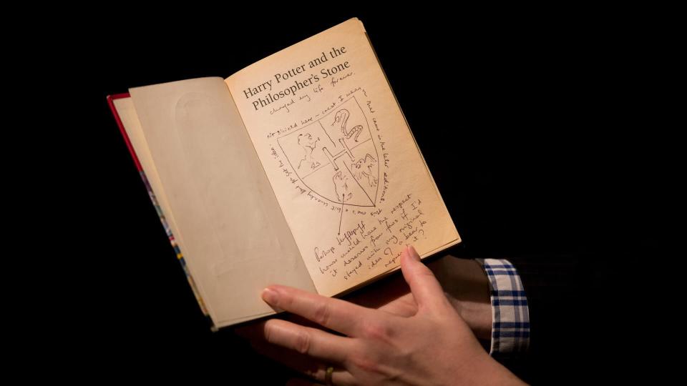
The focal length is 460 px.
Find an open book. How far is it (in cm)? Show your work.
Location: (285, 173)
Edge pixels: (134, 159), (437, 190)
Span in the image = √((437 - 134)² + (190 - 159)²) = 305 px
True span ≈ 22.9 cm
Depth = focal length × true span / span in the image = 460 × 22.9 / 305 = 34.5 cm
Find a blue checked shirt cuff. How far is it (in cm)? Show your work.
Location: (507, 308)
Edge pixels: (500, 259), (513, 352)
Span in the image = √((513 - 500)² + (352 - 259)²) = 94 px
True span ≈ 9.0 cm
Depth = focal length × true span / span in the image = 460 × 9.0 / 94 = 44.0 cm
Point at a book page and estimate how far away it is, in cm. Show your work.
Location: (341, 158)
Edge pixels: (292, 46), (391, 269)
Span in the image = √((391 - 292)² + (269 - 46)²) = 244 px
True span ≈ 18.5 cm
Depth = focal length × true span / span in the image = 460 × 18.5 / 244 = 34.9 cm
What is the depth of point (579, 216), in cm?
56.7
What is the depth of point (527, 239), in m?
0.560
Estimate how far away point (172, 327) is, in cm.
43.9
